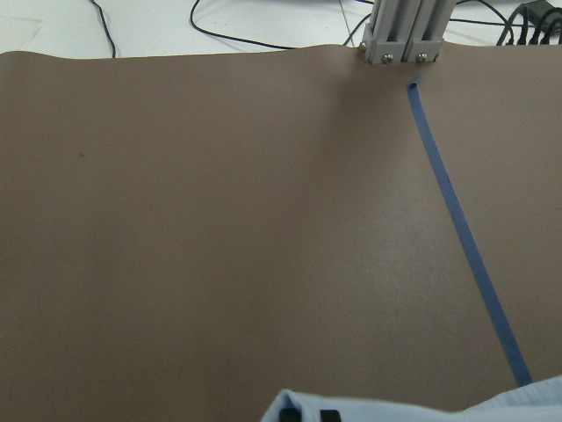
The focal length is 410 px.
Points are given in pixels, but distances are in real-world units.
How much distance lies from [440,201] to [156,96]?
0.249 metres

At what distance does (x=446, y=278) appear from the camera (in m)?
0.267

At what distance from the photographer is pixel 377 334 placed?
245 millimetres

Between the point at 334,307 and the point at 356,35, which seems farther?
the point at 356,35

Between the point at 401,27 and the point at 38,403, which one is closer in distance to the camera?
the point at 38,403

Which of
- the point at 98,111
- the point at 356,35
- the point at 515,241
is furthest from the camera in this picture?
the point at 356,35

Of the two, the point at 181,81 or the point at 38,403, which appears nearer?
the point at 38,403

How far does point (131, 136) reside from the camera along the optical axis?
1.078 feet

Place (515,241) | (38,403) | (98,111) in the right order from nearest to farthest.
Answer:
1. (38,403)
2. (515,241)
3. (98,111)

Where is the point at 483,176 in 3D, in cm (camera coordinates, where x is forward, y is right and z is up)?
(31.6, 15.6, 2.9)

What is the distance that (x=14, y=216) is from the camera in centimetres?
28.5

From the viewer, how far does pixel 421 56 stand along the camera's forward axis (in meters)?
0.373

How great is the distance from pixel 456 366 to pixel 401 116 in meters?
0.206

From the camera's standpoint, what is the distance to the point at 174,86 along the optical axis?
36.1 cm

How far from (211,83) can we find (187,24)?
0.923ft

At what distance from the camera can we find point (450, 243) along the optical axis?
282 millimetres

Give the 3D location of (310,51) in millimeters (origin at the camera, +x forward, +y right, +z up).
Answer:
(391, 28, 155)

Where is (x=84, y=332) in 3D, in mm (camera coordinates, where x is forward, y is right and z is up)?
(244, -118, -71)

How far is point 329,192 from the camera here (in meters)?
0.304

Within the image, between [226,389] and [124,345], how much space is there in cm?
6.6

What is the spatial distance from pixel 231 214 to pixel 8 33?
1.656 ft

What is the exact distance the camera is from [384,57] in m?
0.371

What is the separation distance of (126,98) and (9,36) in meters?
0.351
